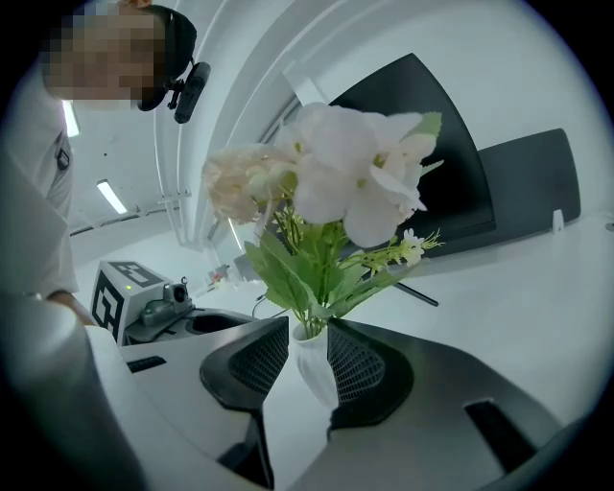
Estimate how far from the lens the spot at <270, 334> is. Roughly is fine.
Roughly 8 centimeters.

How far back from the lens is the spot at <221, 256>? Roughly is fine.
Roughly 261 centimeters.

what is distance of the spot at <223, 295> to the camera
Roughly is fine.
Roughly 105 centimeters.

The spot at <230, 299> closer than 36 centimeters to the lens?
Nope.

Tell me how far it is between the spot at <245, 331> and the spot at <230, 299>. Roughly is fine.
Roughly 96 centimeters.

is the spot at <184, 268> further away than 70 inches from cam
Yep.

